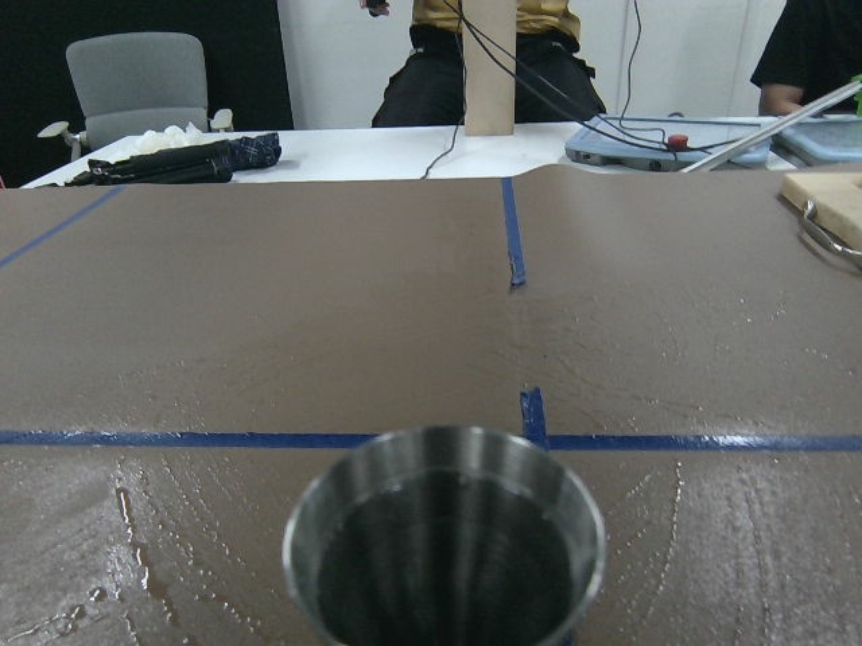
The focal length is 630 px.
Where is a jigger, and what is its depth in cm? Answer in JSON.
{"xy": [445, 534], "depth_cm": 11.7}
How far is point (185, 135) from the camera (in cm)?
119.2
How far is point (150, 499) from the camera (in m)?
0.264
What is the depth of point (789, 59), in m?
1.473
